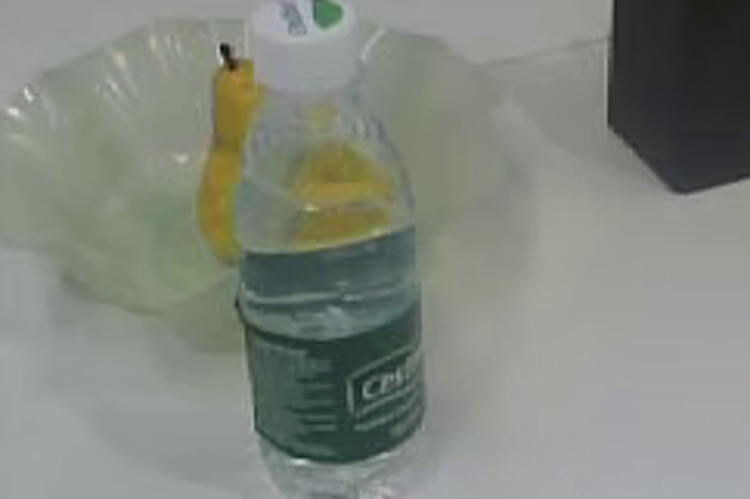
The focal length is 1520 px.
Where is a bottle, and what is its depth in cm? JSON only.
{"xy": [326, 199], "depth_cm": 45.6}
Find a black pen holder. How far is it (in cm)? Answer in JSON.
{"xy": [720, 88], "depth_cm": 65.4}
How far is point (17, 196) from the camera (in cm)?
61.6
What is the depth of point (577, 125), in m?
0.734
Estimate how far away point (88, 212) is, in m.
0.658
